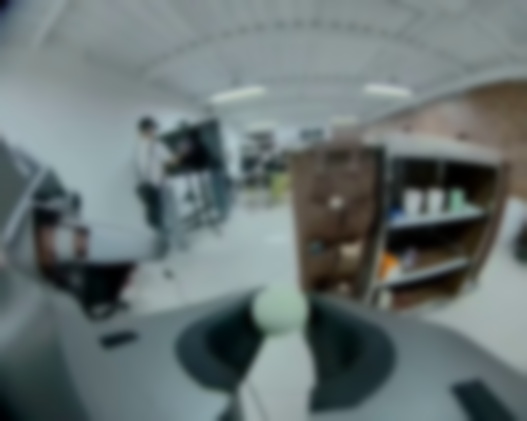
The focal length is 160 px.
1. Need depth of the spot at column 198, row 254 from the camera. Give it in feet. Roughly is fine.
I'd estimate 6ft.
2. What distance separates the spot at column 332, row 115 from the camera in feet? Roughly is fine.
It's roughly 14ft from the lens.
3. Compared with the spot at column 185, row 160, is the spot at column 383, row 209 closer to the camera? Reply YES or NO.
YES
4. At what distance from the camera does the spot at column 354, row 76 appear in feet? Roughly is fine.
That's 8ft.
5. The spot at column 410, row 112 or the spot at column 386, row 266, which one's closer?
That would be the spot at column 386, row 266.
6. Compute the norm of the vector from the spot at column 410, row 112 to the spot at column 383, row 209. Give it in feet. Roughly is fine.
They're about 14ft apart.
